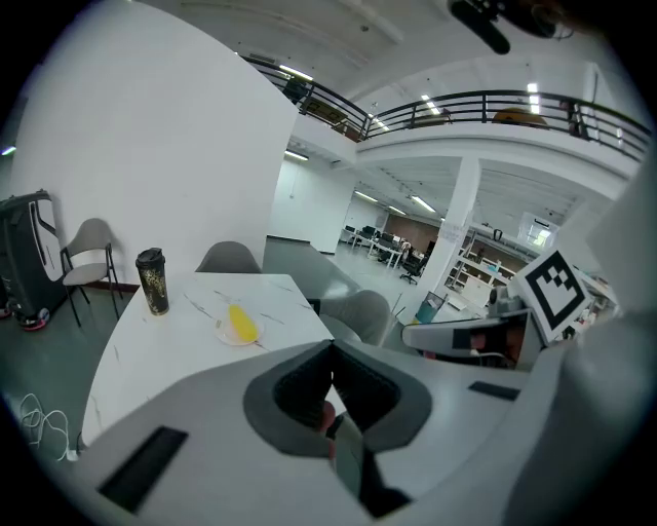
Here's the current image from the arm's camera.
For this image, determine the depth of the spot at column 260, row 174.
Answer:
About 1.199 meters
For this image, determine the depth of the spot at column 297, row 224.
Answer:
About 4.234 meters
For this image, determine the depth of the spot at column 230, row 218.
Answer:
About 1.234 meters
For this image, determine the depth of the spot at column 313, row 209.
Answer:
About 4.231 meters
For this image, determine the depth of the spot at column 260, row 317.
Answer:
About 0.491 meters
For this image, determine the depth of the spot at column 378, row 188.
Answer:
About 4.487 meters
